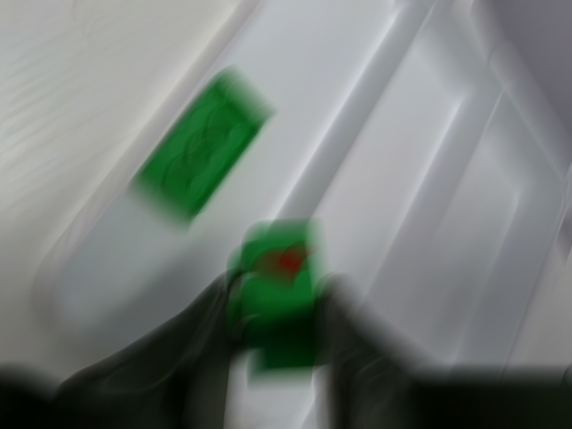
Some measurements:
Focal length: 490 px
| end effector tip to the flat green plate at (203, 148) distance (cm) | 10.2 |
